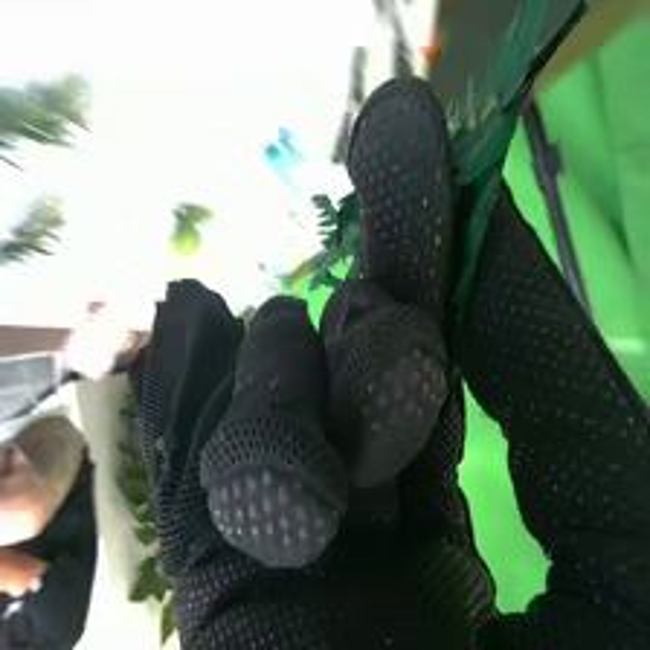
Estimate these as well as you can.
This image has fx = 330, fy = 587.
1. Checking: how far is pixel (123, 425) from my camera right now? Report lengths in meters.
2.633 meters
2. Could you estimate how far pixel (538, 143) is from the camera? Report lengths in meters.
0.464 meters
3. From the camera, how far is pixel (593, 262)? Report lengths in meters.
1.123 meters
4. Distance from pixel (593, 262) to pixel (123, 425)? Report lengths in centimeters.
304.1 centimeters
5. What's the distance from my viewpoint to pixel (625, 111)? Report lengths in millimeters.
1115 millimeters
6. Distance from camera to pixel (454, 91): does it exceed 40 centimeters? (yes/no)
No
